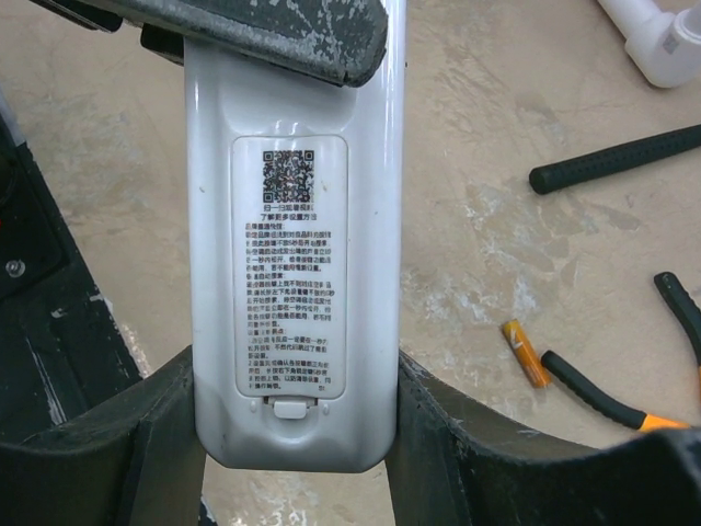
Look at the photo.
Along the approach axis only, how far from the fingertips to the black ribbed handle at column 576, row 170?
About 19 centimeters.
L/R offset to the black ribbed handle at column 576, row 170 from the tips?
Right 19 centimeters.
